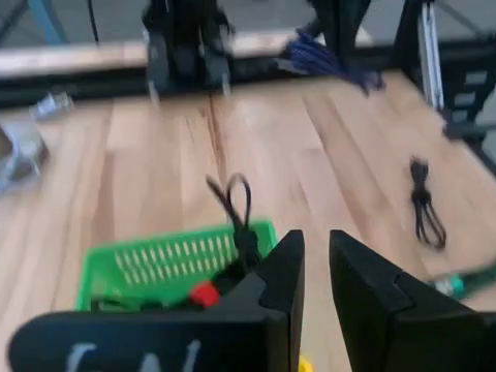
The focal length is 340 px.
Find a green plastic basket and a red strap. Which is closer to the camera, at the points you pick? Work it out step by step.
Green plastic basket: pixel (151, 269), depth ≈ 29.3 cm
Red strap: pixel (206, 296), depth ≈ 25.9 cm
Depths: 25.9 < 29.3
Closer to the camera: red strap
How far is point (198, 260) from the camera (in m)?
0.299
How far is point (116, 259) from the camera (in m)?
0.277
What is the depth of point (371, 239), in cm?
35.1
